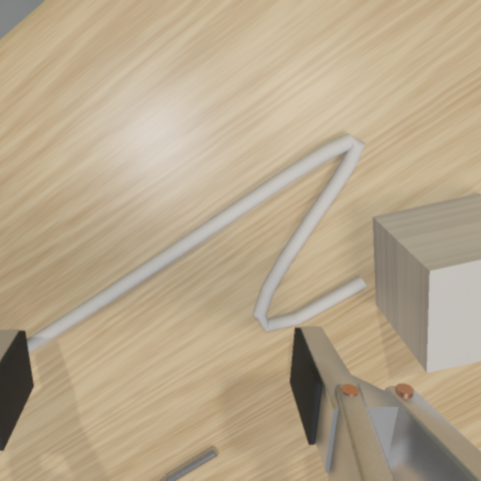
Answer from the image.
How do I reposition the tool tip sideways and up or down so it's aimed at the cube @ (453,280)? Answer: right by 90 millimeters, then up by 35 millimeters
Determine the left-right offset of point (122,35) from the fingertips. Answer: left by 9 millimeters
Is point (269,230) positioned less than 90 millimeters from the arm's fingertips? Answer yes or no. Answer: yes
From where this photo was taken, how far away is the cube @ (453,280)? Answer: approx. 140 millimeters
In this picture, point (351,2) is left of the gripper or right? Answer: right
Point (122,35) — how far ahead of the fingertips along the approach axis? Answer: approx. 16 millimeters
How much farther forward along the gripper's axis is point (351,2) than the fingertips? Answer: approx. 19 millimeters
